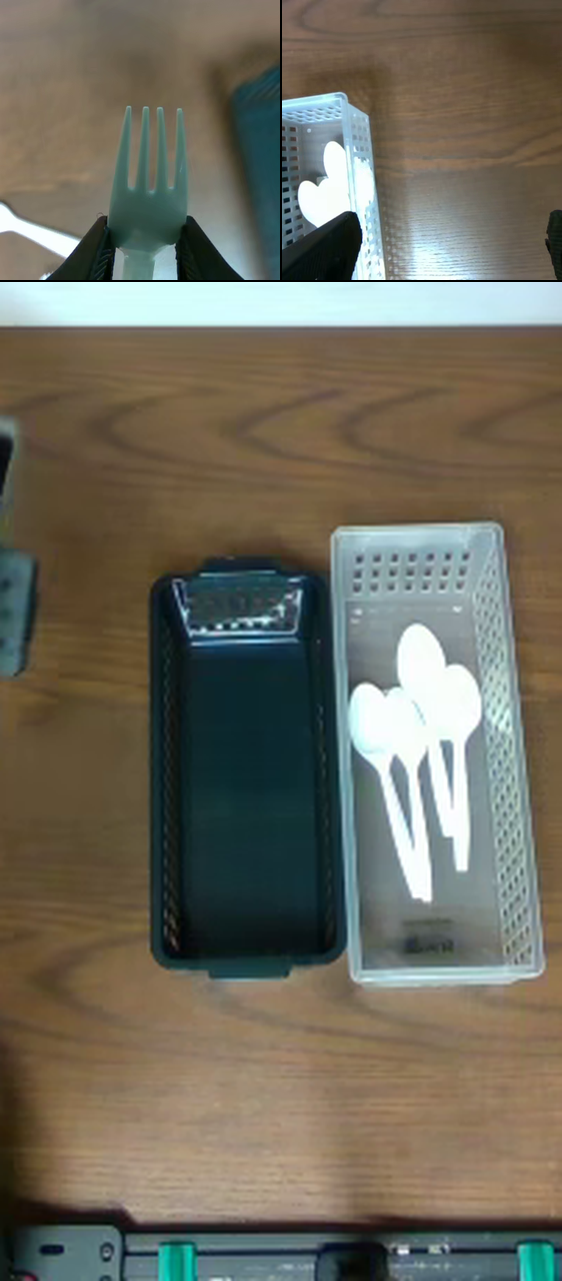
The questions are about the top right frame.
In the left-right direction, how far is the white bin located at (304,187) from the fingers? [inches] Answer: 7.8 in left
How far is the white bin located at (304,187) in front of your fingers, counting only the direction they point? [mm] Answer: 208 mm
